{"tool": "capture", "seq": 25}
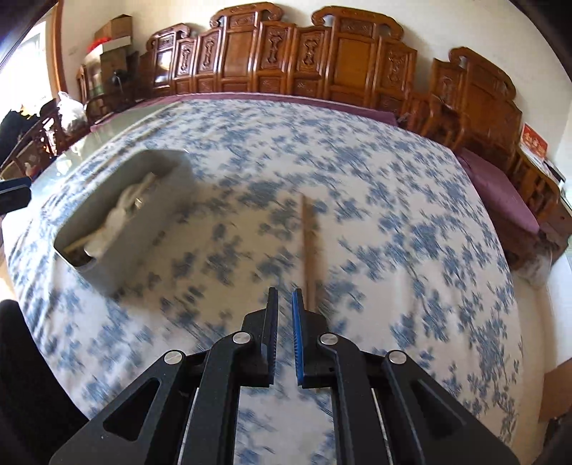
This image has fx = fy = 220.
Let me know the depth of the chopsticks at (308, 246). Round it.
0.23 m

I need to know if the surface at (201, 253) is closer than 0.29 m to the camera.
yes

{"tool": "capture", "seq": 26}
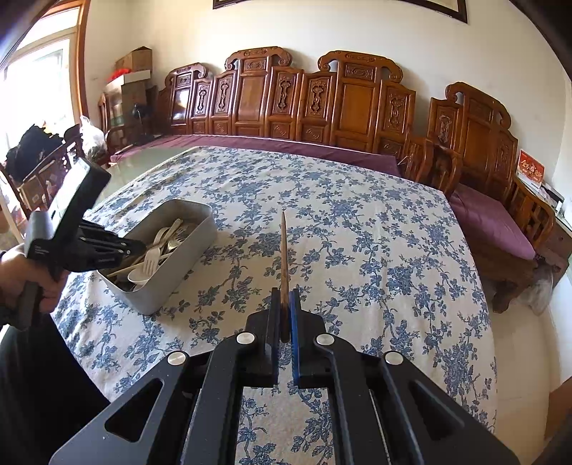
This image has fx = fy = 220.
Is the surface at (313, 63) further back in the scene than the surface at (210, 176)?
yes

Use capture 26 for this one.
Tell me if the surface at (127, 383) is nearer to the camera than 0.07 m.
no

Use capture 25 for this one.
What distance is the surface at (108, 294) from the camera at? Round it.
0.18 m

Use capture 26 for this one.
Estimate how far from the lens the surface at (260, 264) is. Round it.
0.34 m

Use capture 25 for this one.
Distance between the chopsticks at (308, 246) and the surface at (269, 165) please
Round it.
0.17 m

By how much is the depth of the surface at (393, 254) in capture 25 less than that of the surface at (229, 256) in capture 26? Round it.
0.12 m

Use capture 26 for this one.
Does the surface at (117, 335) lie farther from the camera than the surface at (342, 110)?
no

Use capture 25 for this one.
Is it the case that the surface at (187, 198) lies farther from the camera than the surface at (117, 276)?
yes

